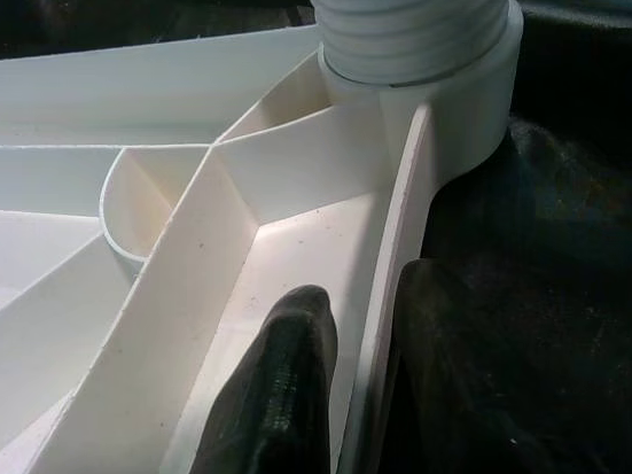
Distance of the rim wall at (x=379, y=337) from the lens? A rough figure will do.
about 8 centimeters
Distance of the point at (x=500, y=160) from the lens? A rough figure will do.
about 14 centimeters
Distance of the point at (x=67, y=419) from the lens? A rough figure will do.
about 10 centimeters
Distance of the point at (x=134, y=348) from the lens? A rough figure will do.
about 11 centimeters
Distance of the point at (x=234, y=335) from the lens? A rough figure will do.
about 14 centimeters
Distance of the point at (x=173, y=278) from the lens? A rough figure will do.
about 13 centimeters
